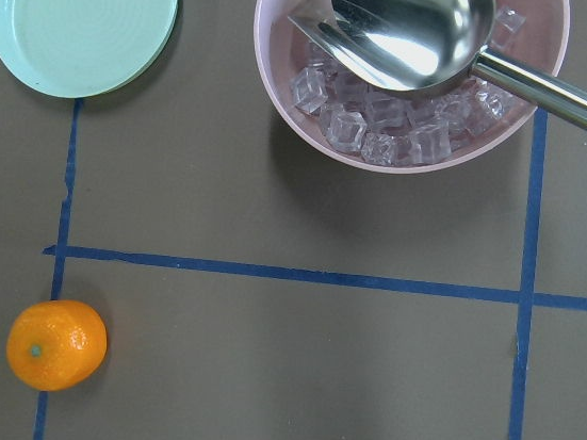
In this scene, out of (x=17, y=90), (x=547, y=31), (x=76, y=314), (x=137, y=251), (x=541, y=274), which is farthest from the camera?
(x=17, y=90)

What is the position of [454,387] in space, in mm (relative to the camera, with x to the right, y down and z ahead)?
(128, 133, 386)

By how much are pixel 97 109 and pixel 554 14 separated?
37.7 centimetres

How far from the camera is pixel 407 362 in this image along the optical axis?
0.394m

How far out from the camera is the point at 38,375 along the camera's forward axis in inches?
15.38

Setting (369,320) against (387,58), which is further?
(369,320)

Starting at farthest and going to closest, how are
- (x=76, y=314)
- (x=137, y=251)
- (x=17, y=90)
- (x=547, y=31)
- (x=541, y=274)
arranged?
(x=17, y=90) → (x=137, y=251) → (x=76, y=314) → (x=541, y=274) → (x=547, y=31)

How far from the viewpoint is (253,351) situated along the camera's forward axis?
416mm

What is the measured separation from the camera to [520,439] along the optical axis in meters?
0.375

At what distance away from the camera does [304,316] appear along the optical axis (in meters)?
0.411

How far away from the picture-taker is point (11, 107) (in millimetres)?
473

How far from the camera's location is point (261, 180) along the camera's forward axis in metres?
0.426

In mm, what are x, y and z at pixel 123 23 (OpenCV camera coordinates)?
(-155, -178, 455)

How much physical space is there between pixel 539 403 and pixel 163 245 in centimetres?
33.4

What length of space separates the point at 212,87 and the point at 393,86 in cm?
18.5

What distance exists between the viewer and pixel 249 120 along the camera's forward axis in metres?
0.432

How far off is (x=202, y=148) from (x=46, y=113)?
0.158 meters

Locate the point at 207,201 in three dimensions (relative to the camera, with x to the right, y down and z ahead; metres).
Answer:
(-0.075, -0.016, 0.433)

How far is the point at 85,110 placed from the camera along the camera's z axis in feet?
1.508

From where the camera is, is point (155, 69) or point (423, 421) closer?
point (423, 421)

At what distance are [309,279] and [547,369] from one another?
0.651ft

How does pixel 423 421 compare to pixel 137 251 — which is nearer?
pixel 423 421

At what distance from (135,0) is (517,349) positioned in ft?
1.460
